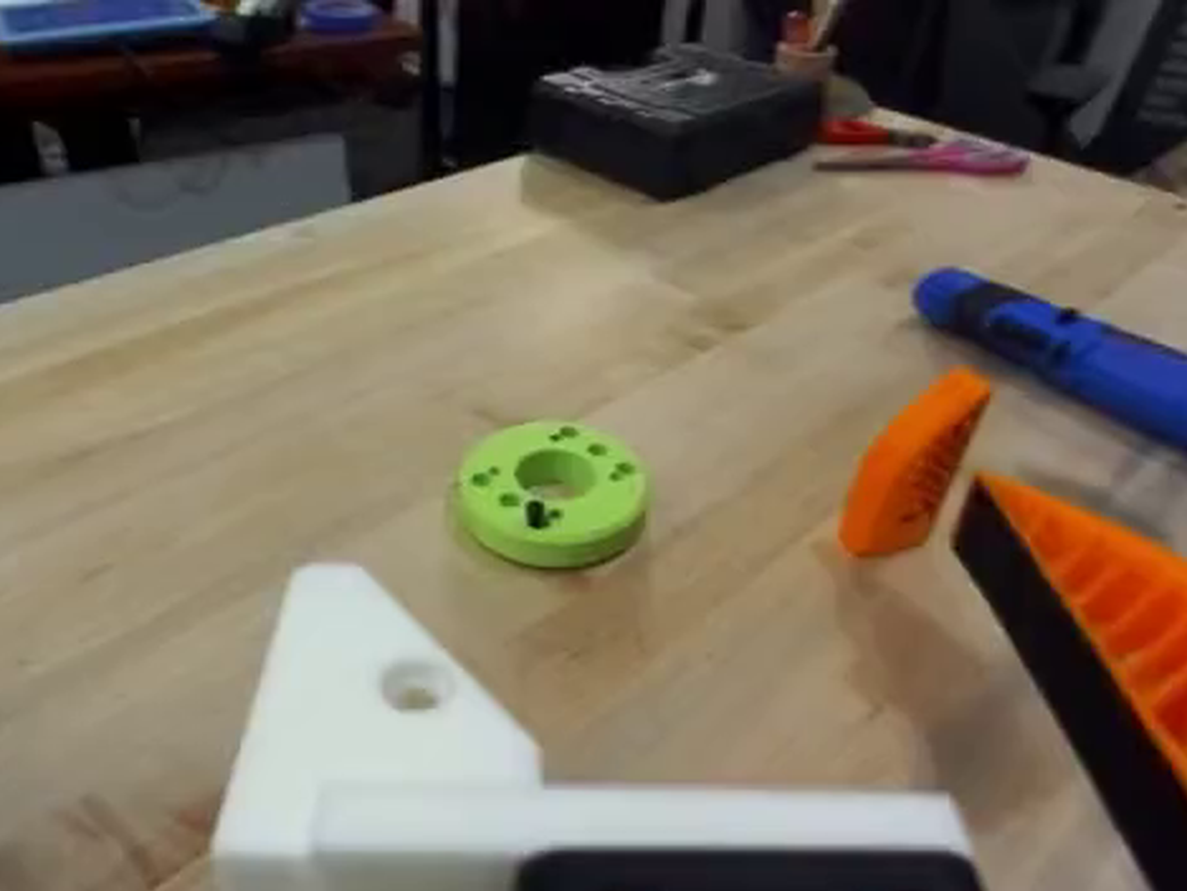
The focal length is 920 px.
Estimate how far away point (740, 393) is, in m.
0.531
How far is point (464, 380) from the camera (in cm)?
52.6
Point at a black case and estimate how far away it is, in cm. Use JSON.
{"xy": [671, 125], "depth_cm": 72.1}
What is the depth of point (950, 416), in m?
0.378
